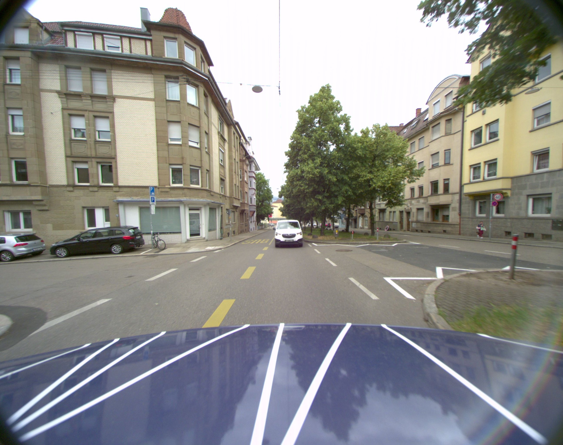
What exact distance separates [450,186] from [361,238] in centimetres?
1293

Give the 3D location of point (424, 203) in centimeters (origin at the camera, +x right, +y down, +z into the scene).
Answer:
(1861, -278, 2592)

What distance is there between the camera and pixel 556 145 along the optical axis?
1332cm

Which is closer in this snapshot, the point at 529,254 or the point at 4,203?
the point at 529,254

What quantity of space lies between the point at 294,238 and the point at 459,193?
19869 millimetres

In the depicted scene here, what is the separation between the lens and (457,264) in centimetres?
754

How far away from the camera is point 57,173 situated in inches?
545

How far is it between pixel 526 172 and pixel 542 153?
1428 millimetres

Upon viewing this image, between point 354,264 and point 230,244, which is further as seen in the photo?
point 230,244

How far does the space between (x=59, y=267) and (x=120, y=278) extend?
6.06 metres

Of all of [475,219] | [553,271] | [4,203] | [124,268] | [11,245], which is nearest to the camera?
[553,271]

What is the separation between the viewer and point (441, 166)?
72.5 feet

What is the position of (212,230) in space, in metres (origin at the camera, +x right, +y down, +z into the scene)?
(-6.54, 0.53, 18.44)

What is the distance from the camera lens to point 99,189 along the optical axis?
46.9 feet

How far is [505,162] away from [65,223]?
111 feet

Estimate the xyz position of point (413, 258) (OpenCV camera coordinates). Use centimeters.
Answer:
(581, 150, 879)

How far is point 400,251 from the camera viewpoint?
35.7 feet

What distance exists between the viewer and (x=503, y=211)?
17.2 m

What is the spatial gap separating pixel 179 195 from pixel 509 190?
2634 cm

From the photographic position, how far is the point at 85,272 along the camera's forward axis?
332 inches

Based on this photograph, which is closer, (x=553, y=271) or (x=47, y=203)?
(x=553, y=271)

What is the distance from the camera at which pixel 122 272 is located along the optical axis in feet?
26.3

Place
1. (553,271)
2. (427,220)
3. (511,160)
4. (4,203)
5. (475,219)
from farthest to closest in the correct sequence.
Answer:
(427,220) > (475,219) > (511,160) > (4,203) > (553,271)
